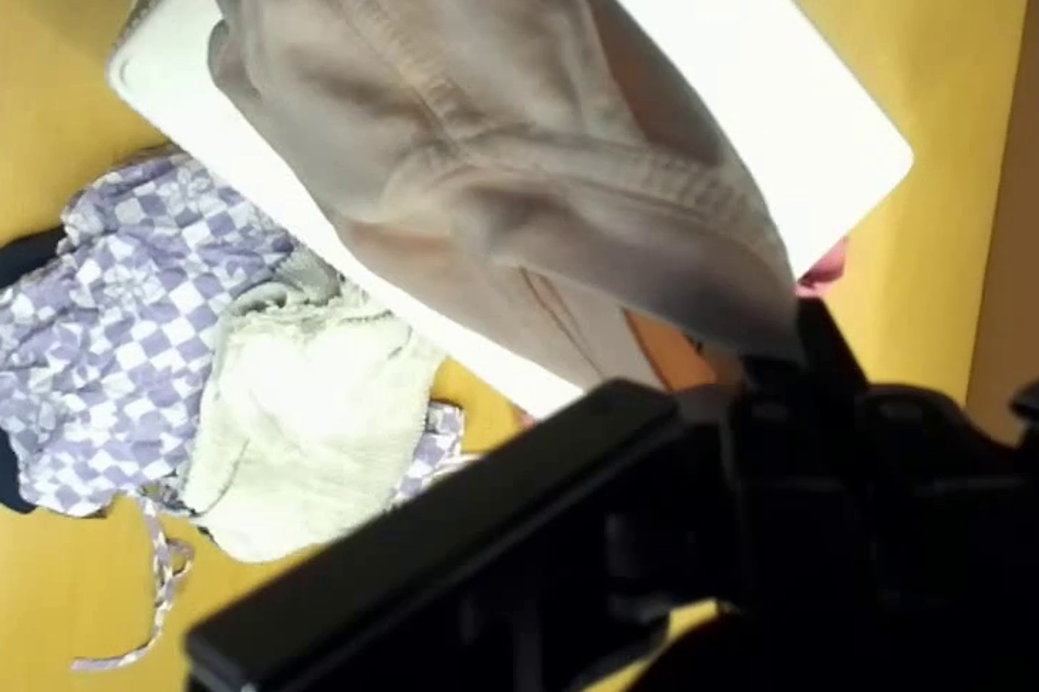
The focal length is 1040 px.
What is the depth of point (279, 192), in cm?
52.0
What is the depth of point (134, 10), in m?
0.583
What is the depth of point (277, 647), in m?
0.086
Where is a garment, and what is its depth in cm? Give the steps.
Position in the image: (95, 331)
Edge pixels: (16, 283), (206, 377)
Apparent size = √((206 - 16)² + (377 - 283)²) = 212 px
Physical size ≈ 12.2 cm
Depth = focal length × physical size / apparent size = 1040 × 12.2 / 212 = 59.8 cm
